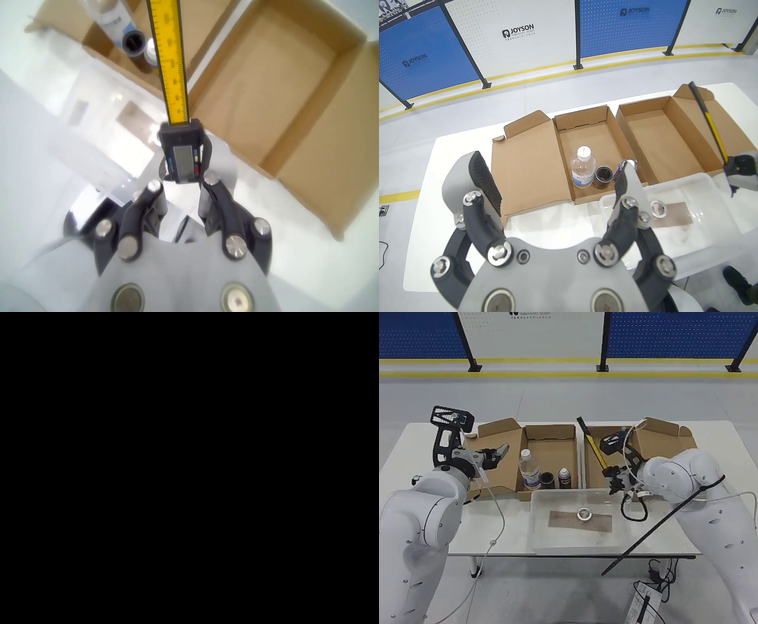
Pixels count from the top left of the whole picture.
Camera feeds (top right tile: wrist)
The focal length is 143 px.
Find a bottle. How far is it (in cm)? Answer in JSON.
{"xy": [582, 168], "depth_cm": 35.0}
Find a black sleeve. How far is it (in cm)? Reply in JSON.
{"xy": [602, 177], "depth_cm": 42.4}
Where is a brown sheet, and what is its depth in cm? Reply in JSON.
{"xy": [674, 214], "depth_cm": 39.3}
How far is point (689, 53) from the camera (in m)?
2.118
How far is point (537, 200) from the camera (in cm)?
41.4
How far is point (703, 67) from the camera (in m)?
1.955
